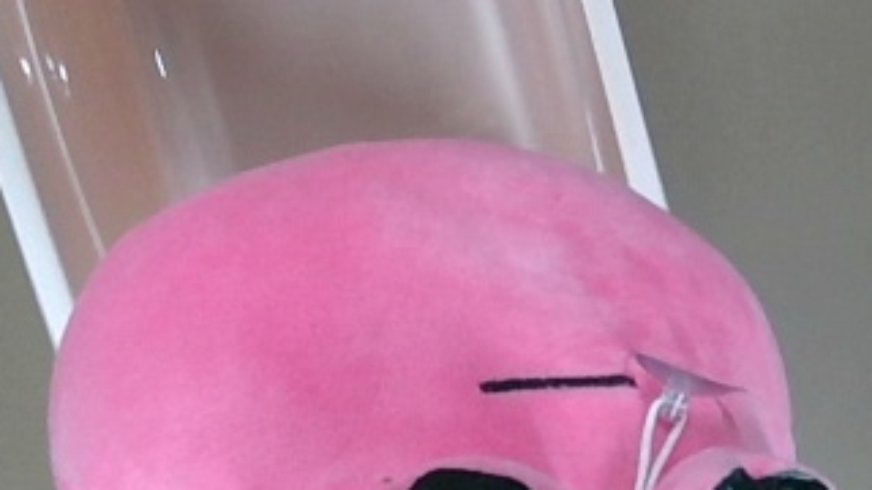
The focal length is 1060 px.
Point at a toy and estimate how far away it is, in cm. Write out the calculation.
Location: (388, 390)
Edges: (53, 411), (811, 472)
Apparent size = √((811 - 53)² + (472 - 411)²) = 760 px
Actual size ≈ 16.7 cm
Depth = focal length × actual size / apparent size = 1060 × 16.7 / 760 = 23.3 cm
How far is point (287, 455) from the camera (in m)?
0.218
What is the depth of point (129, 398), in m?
0.229
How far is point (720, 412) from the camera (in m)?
0.221
